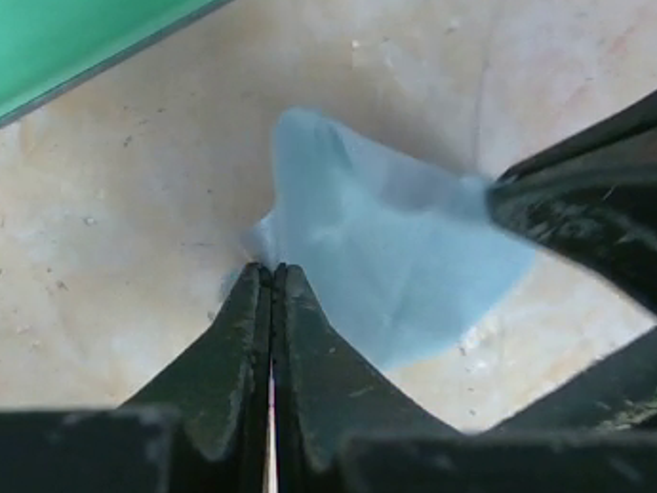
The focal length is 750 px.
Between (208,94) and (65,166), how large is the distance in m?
0.05

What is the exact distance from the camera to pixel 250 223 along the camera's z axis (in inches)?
9.83

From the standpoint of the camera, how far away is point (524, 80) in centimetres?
27.0

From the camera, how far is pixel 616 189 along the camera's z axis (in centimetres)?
14.8

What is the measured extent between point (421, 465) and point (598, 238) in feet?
0.46

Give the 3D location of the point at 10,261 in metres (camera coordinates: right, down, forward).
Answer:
(-0.101, 0.005, 0.230)

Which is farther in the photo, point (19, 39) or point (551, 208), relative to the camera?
point (19, 39)

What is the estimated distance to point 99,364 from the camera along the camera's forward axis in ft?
0.79

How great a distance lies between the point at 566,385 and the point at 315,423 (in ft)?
0.78

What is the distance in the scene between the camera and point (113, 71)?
23.2 centimetres

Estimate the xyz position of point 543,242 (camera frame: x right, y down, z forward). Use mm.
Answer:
(50, -1, 179)

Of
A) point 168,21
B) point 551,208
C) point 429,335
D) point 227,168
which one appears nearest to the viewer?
point 551,208

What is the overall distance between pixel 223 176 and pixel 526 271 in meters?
0.12

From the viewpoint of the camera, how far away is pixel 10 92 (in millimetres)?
222

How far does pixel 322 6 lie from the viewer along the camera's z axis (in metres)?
0.25

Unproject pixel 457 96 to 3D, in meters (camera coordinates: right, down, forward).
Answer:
(0.045, -0.053, 0.264)

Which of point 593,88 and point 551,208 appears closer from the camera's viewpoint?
point 551,208

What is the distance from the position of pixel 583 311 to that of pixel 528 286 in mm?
25

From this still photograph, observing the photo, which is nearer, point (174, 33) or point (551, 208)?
point (551, 208)

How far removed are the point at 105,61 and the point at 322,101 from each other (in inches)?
2.90

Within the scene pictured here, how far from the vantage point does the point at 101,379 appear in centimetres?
24.2

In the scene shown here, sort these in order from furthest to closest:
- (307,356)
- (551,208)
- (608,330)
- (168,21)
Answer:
(608,330) > (168,21) > (551,208) > (307,356)

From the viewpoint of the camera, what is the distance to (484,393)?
0.916 ft
